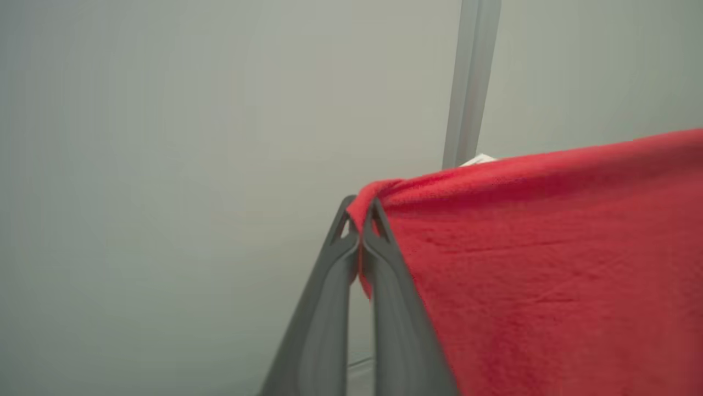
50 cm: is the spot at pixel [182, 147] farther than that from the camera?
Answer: No.
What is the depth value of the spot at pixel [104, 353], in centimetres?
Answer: 44.2 cm.
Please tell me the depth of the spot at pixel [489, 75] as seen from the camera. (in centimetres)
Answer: 42.8 cm.
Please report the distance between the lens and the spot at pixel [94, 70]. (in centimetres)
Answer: 28.0 cm.
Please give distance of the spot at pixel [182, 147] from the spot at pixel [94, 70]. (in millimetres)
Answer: 117 mm.
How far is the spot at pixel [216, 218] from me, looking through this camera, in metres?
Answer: 0.396 m.
